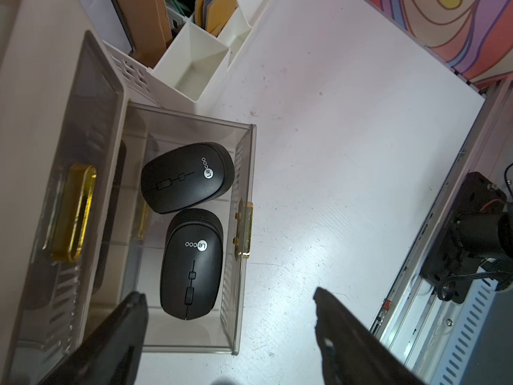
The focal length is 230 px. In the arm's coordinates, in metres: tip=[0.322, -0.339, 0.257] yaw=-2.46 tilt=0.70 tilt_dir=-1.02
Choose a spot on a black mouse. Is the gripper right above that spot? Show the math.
Black mouse: pixel (193, 245)
Going straight down, the gripper lands at: (212, 261)
Gap right in the image ≈ -0.020 m
Gap up in the image ≈ 0.015 m
Image right, in the arm's axes = (cos(yaw), sin(yaw)) = (cos(-2.46), sin(-2.46)) = (-0.777, -0.630)
Image up, in the arm's axes = (-sin(yaw), cos(yaw)) = (0.630, -0.777)
Move = gap right × image right + gap up × image up = -0.020 × (-0.777, -0.630) + 0.015 × (0.630, -0.777) = (0.025, 0.001) m
Goal = tip + move = (0.322, -0.339) + (0.025, 0.001) = (0.347, -0.338) m
Distance to move = √(0.025² + 0.001²) = 0.025 m
Lined up (within 0.02 m)? 0.025 ≥ 0.02, so no
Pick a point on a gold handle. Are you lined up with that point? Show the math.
Gold handle: pixel (80, 182)
Going straight down, the gripper lands at: (212, 261)
Gap right in the image ≈ -0.080 m
Gap up in the image ≈ 0.053 m
Image right, in the arm's axes = (cos(yaw), sin(yaw)) = (cos(-2.46), sin(-2.46)) = (-0.777, -0.630)
Image up, in the arm's axes = (-sin(yaw), cos(yaw)) = (0.630, -0.777)
Move = gap right × image right + gap up × image up = -0.080 × (-0.777, -0.630) + 0.053 × (0.630, -0.777) = (0.096, 0.009) m
Goal = tip + move = (0.322, -0.339) + (0.096, 0.009) = (0.418, -0.330) m
Distance to move = √(0.096² + 0.009²) = 0.096 m
Lined up (within 0.02 m)? 0.096 ≥ 0.02, so no
